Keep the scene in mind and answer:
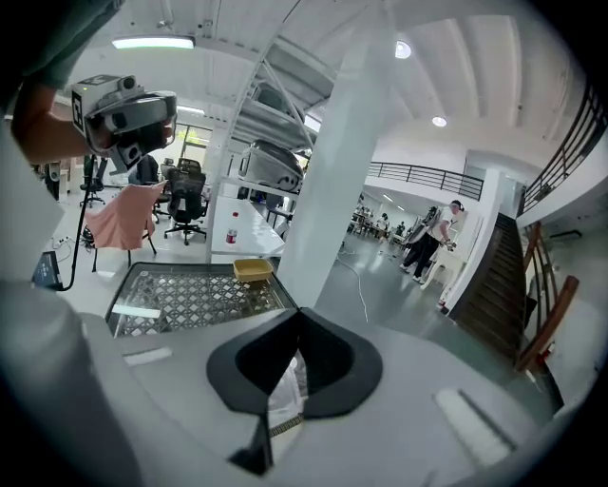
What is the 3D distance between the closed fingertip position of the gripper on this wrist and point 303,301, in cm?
98.2

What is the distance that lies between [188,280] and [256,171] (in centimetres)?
70.0

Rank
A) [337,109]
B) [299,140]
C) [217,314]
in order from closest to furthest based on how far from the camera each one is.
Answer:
[217,314], [337,109], [299,140]

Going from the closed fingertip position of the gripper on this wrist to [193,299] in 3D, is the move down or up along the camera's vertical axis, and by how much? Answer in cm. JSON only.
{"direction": "down", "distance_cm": 16.7}

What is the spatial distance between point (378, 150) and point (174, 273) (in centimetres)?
908.3

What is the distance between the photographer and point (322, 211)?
729 mm

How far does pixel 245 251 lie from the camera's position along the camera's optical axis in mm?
965

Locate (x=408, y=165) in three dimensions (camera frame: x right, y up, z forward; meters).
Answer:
(4.834, 3.446, 5.240)

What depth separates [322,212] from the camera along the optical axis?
2.401 ft

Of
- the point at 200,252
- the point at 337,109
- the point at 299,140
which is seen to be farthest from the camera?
the point at 200,252

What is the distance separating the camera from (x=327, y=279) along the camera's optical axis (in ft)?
5.526

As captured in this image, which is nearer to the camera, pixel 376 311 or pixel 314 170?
pixel 314 170

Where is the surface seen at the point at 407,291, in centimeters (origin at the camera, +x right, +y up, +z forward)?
(160.8, -78.5, 187.1)

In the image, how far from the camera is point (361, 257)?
2792 millimetres

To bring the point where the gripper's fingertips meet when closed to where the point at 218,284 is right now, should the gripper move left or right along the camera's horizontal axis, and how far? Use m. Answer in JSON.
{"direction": "left", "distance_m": 0.362}

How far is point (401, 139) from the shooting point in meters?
5.353

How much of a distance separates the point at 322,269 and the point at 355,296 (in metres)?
0.834

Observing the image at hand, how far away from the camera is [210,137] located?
4.471 m

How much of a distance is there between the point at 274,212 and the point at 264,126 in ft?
4.808

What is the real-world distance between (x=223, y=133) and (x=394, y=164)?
7753 mm

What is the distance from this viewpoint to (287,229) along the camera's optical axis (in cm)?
181.0

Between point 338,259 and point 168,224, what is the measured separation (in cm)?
343.4

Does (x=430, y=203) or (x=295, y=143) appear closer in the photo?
(x=295, y=143)

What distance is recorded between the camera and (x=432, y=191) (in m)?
4.462

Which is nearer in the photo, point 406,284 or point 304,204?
point 304,204

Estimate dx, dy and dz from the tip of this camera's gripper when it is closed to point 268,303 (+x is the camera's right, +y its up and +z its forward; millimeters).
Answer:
(-138, -213, 462)

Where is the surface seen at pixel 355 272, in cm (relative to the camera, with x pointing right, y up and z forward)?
(79.1, -47.6, 205.2)
